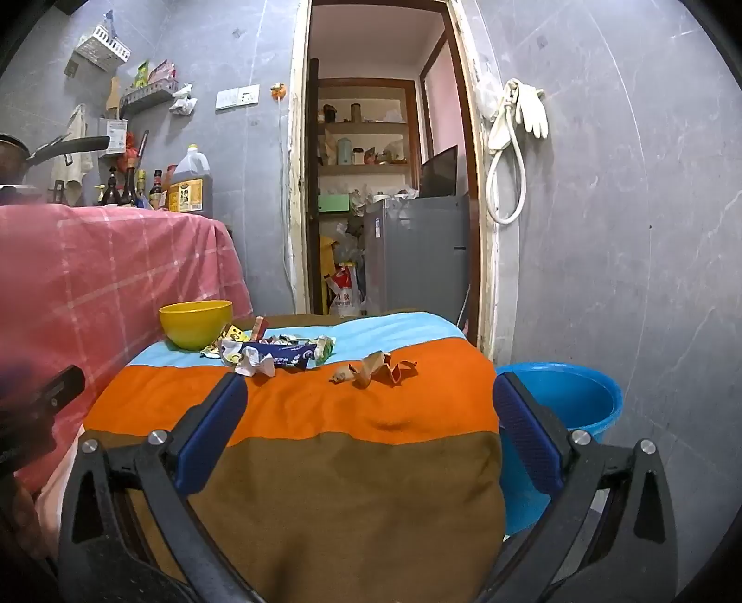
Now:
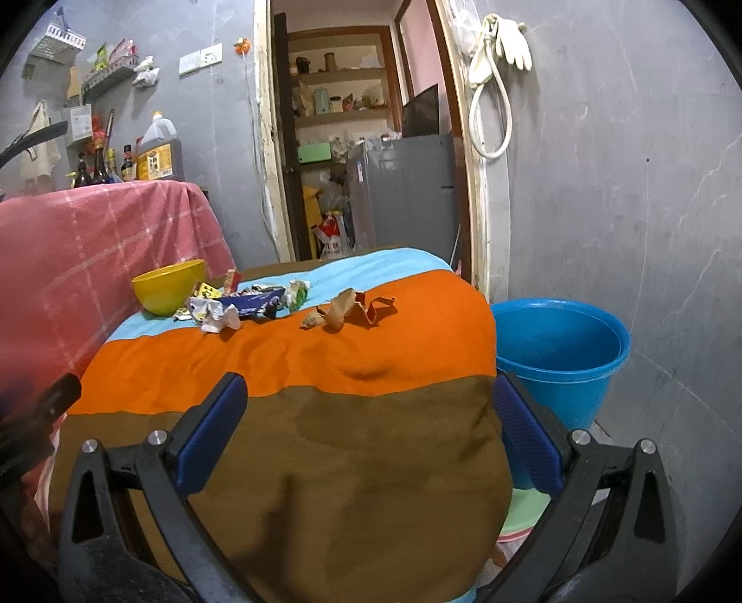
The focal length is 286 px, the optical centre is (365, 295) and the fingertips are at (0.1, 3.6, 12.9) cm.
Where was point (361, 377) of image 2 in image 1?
[386, 428]
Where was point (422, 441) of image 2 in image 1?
[434, 485]
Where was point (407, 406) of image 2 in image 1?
[423, 454]
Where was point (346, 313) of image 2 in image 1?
[373, 371]
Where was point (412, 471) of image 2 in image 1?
[424, 509]
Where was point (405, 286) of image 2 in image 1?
[424, 350]
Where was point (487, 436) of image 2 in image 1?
[488, 483]
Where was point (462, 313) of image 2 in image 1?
[473, 379]
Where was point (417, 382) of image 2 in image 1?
[432, 435]
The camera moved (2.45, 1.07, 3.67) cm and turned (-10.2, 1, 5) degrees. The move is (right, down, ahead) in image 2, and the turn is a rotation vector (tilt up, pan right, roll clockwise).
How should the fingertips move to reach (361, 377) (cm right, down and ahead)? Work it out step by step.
In image 1: (386, 428)
Lens distortion: too large to triangulate
Estimated depth ≈ 21.1 cm
Right of the camera ≈ -0.3 cm
Down from the camera ≈ 6.3 cm
From the fingertips = (right, down, depth) − fingertips = (-0.3, 6.3, 21.1) − (0.1, 3.6, 12.9) = (-0.4, 2.7, 8.2) cm
Is that point where the fingertips would close? no
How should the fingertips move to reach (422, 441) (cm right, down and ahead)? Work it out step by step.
In image 1: (434, 485)
Lens distortion: too large to triangulate
Estimated depth ≈ 16.8 cm
Right of the camera ≈ 3.8 cm
Down from the camera ≈ 9.7 cm
From the fingertips = (right, down, depth) − fingertips = (3.8, 9.7, 16.8) − (0.1, 3.6, 12.9) = (3.7, 6.1, 3.9) cm
Is that point where the fingertips would close? no
